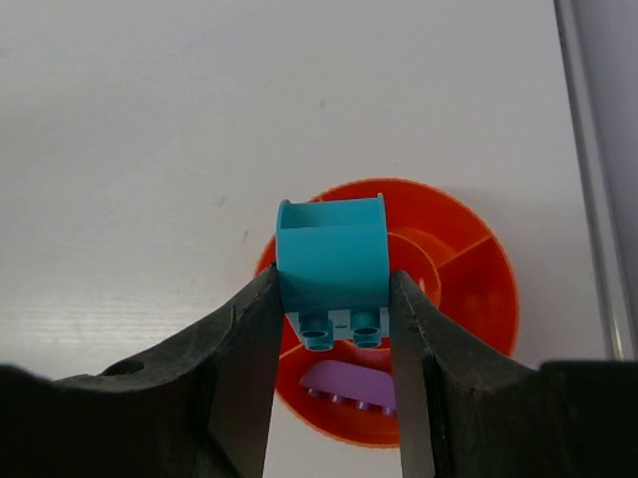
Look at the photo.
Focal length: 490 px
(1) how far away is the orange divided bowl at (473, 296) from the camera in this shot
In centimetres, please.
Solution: Somewhere near 28.2 centimetres.
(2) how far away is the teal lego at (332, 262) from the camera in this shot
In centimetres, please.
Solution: Somewhere near 13.7 centimetres.
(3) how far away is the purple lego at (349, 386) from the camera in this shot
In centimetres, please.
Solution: Somewhere near 28.3 centimetres.
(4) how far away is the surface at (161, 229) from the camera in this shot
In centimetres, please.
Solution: Somewhere near 39.5 centimetres.
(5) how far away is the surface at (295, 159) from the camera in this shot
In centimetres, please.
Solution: Somewhere near 40.1 centimetres.
